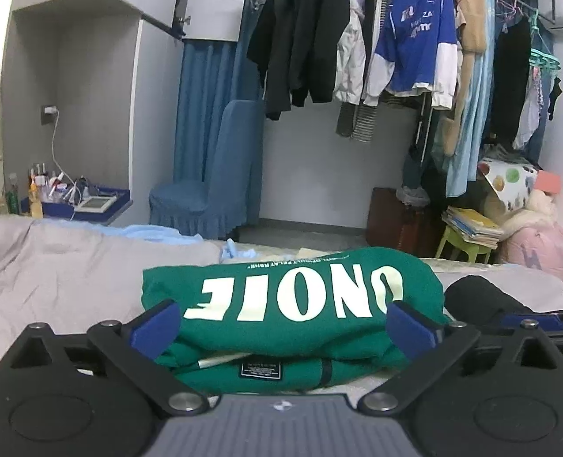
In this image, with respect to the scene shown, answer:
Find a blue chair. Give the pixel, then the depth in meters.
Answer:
[214, 179], 1.519 meters

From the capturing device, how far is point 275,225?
8.078 feet

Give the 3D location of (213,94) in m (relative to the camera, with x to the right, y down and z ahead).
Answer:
(-0.448, -0.880, 2.003)

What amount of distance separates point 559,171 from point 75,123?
9.147 feet

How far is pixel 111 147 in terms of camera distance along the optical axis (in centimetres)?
134.2

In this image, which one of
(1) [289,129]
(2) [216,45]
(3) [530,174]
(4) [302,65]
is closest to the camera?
(4) [302,65]

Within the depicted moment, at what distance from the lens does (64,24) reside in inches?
41.65

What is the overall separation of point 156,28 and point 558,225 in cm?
248.7

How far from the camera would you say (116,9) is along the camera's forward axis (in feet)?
3.269

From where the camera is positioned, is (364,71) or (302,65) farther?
(364,71)

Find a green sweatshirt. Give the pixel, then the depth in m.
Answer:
[298, 303], 0.447 m

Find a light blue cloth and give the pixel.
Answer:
(161, 234)

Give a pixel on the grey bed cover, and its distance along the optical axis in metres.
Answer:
(42, 267), 0.621 metres

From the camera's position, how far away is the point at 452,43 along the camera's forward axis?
105.8cm

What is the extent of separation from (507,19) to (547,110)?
57.5cm

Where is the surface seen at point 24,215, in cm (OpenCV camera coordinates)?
(-109.4, -5.5, 108.1)

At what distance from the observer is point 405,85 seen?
1340mm

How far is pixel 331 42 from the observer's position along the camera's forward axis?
107.3 centimetres

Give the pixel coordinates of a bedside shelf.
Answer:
(99, 216)

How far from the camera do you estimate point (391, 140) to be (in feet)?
7.424

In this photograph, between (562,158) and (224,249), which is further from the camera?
(562,158)

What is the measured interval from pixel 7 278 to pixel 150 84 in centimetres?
120.1
